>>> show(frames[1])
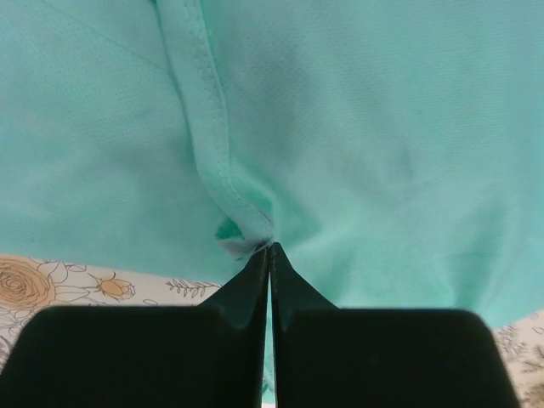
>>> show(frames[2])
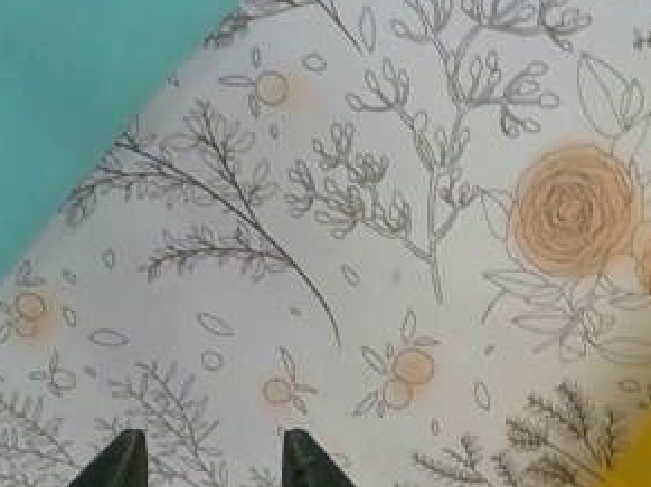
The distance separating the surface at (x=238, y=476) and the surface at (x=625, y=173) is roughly 14.8 centimetres.
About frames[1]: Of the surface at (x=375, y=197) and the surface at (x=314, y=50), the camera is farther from the surface at (x=375, y=197).
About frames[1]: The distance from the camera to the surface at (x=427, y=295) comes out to 19.3 centimetres.
